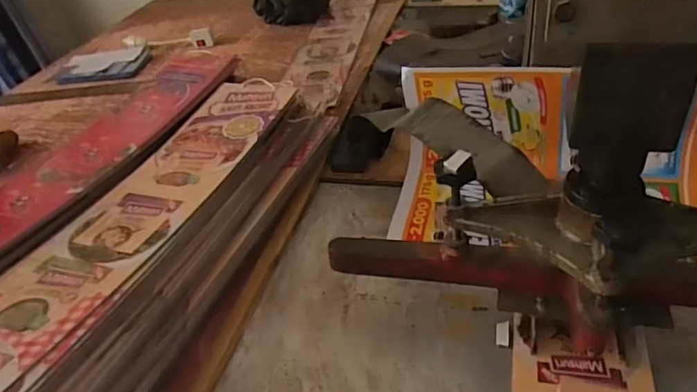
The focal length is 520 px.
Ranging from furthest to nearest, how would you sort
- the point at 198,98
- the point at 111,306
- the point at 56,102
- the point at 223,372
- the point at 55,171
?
the point at 56,102, the point at 198,98, the point at 55,171, the point at 223,372, the point at 111,306

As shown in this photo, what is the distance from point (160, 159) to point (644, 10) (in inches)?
22.21

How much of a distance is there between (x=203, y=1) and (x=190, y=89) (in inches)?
32.45

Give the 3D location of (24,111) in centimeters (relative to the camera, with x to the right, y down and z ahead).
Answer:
(-63.9, -16.8, 108.3)

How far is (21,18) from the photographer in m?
2.059

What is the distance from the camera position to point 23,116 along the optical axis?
106.4cm

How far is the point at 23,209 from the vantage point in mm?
599

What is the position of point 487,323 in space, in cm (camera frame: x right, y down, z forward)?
(14.4, 13.2, 52.2)

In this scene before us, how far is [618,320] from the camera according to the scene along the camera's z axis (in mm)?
465

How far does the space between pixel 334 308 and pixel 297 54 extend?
0.692 metres

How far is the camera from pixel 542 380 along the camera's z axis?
18.21 inches

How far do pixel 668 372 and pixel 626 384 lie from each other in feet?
0.147

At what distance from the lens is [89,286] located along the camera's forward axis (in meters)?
0.496

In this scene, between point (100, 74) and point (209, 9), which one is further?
point (209, 9)

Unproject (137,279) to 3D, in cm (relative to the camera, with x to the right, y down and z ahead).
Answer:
(-19.8, 8.0, 50.6)

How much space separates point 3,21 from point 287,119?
5.889 feet

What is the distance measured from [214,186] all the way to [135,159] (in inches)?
5.02

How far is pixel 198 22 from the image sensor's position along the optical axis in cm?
138.4

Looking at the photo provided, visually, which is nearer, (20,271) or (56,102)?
(20,271)

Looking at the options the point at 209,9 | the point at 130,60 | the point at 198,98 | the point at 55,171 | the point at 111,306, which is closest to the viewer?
the point at 111,306

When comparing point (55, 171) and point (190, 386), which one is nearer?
point (190, 386)

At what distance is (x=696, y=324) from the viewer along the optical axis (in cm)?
48.8

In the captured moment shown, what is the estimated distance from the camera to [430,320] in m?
0.540
